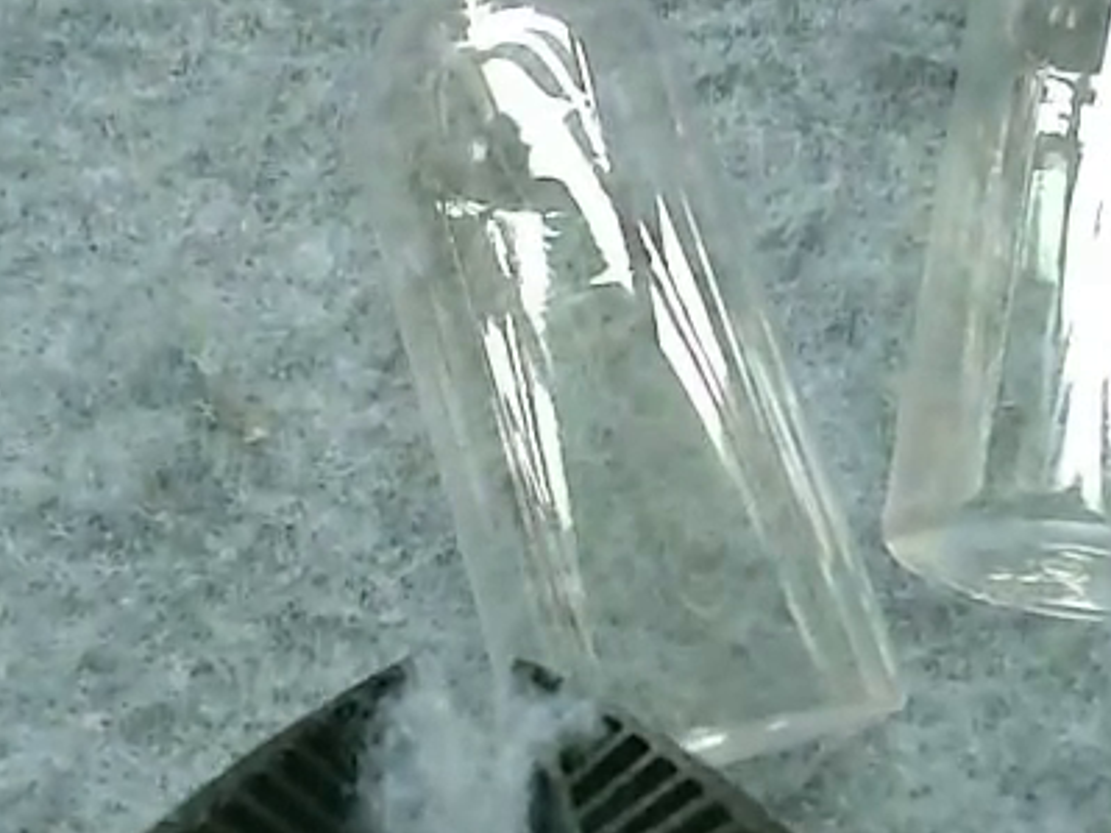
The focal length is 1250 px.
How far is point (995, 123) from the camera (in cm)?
17.4
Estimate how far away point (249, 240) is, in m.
0.173
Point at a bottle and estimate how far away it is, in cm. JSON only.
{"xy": [652, 536], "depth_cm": 16.3}
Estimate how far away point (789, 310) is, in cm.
17.0
